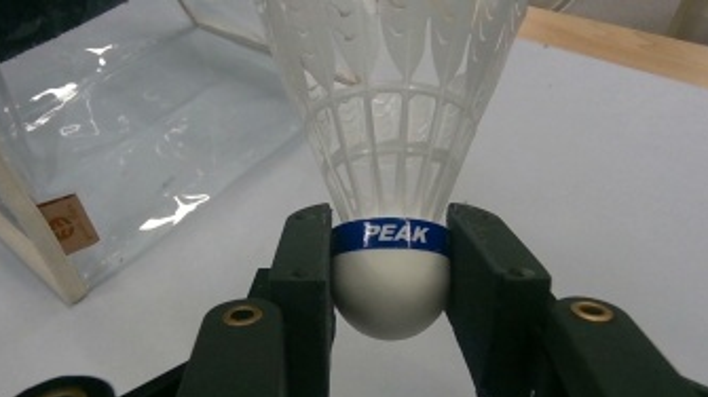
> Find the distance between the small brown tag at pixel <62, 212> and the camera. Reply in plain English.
The small brown tag at pixel <62, 212> has a depth from the camera of 22.1 cm.
